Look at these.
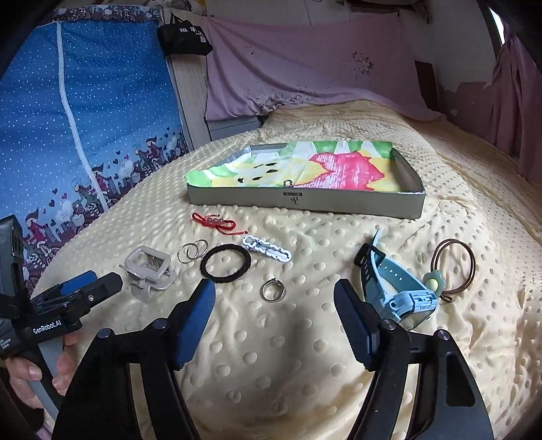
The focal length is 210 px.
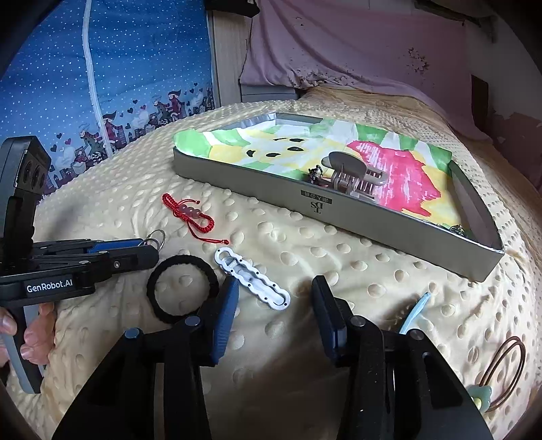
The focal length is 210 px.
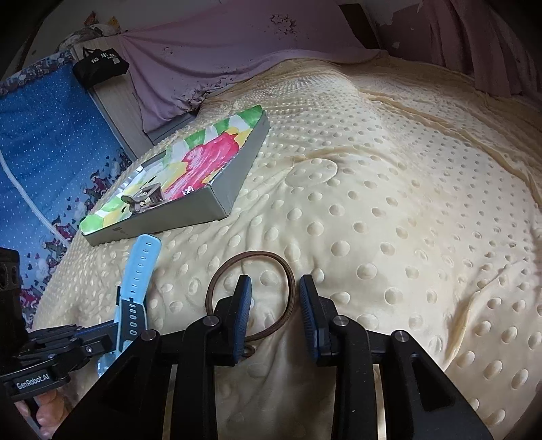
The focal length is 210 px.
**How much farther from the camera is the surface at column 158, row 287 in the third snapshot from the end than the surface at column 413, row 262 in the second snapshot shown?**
72 millimetres

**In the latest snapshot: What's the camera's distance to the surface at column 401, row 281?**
Approximately 99 millimetres

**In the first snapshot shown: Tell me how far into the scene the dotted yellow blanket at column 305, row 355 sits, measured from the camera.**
Approximately 115 millimetres

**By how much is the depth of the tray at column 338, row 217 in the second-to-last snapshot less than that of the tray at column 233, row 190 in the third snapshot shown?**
46 millimetres

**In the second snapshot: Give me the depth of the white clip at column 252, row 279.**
Approximately 121 millimetres

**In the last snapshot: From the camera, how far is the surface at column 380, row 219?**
Approximately 126 millimetres

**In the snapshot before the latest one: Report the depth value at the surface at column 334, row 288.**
Approximately 112 millimetres

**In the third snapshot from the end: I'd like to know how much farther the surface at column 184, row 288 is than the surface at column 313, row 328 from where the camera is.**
Approximately 59 millimetres

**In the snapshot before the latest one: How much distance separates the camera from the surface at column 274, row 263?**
Approximately 129 millimetres

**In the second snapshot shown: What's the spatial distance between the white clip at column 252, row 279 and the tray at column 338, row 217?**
Approximately 74 millimetres

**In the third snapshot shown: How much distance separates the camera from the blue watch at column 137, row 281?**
Approximately 124 millimetres

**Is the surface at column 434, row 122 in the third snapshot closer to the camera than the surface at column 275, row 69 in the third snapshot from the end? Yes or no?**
Yes

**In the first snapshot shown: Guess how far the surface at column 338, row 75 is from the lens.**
Approximately 1218 millimetres

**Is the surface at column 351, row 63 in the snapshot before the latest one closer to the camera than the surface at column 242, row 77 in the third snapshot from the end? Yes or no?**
Yes

